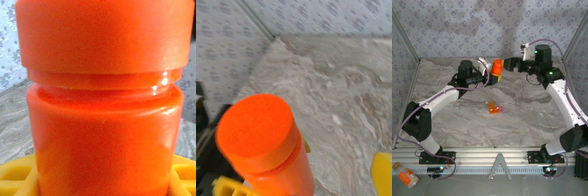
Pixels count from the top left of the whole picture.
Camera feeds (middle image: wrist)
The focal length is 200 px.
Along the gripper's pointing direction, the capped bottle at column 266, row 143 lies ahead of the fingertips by 0.8 inches.
